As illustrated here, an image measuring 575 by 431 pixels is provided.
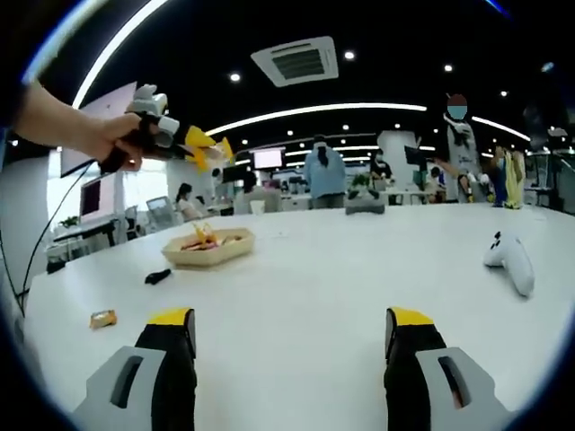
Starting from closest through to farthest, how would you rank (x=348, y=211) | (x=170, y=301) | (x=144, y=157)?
(x=170, y=301) → (x=144, y=157) → (x=348, y=211)

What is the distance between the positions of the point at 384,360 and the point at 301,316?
0.088 metres

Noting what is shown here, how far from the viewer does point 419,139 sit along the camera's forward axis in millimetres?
4369

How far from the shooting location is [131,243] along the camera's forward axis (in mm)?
575

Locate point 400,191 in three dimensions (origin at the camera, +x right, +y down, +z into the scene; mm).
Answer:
(1833, -520, 2795)

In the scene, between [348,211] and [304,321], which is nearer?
[304,321]

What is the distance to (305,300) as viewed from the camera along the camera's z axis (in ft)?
0.616

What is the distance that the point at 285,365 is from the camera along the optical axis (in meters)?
0.102

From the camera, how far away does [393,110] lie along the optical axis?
377.0cm

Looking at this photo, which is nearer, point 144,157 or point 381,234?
point 144,157

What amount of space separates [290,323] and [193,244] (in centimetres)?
34.2

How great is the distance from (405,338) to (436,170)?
532.0 cm

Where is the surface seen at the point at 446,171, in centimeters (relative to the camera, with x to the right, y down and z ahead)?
(109.7, -36.4, 96.8)

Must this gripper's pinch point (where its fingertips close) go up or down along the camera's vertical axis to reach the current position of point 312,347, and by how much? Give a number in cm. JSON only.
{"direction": "down", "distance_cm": 3.8}

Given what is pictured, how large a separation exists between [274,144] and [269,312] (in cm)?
561.3

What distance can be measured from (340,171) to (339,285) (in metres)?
2.012

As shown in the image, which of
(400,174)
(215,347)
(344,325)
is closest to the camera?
(215,347)

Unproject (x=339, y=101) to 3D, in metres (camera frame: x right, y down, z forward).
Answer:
(0.957, -2.429, 3.147)

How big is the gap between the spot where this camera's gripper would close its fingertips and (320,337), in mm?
37

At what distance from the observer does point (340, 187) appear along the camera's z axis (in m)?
2.061

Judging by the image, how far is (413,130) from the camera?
439.2cm

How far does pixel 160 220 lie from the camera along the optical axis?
1.880 m

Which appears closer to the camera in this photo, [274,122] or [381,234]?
[381,234]

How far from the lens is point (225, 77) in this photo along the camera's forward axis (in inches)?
88.31

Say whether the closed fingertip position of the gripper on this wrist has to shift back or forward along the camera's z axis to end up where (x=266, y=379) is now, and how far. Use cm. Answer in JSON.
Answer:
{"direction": "back", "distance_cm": 3.7}

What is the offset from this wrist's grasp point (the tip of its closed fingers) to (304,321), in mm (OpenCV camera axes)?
(0, 32, 24)

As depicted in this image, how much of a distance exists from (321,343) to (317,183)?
205.0cm
